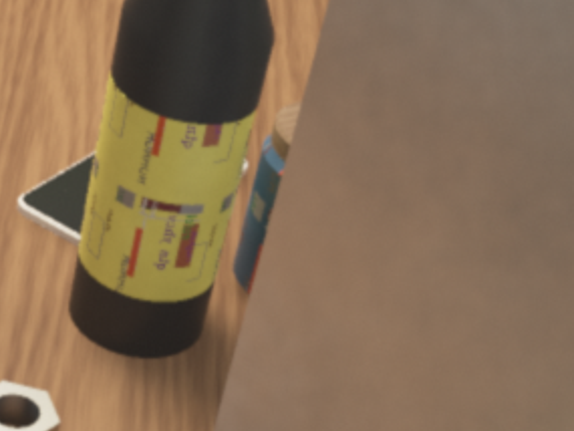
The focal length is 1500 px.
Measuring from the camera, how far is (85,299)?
81.1 cm

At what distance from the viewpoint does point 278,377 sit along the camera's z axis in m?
0.593

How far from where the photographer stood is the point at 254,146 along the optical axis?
3.368 ft

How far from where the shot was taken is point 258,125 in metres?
1.050

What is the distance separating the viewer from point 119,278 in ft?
2.591

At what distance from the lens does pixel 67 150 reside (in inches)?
38.16

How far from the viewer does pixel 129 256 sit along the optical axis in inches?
30.73

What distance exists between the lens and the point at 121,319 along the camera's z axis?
80.3 cm

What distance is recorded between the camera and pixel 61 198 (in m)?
0.909
